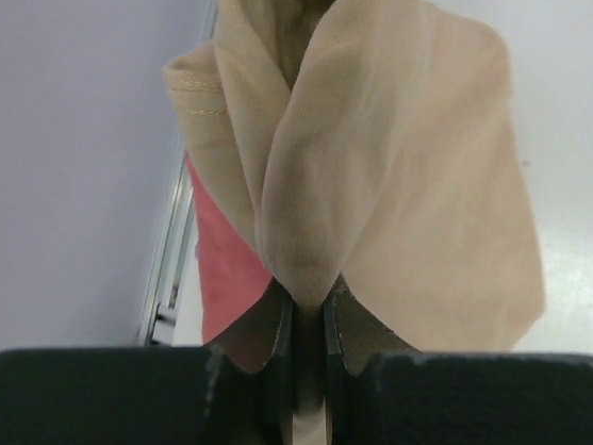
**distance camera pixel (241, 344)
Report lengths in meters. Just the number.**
0.079

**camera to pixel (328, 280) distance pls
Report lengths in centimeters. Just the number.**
12.4

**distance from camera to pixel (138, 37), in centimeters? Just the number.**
40.8

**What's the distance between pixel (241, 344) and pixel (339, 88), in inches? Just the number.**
3.0

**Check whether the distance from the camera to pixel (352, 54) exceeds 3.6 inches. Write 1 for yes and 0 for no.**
1

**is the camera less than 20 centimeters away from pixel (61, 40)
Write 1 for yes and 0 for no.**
0

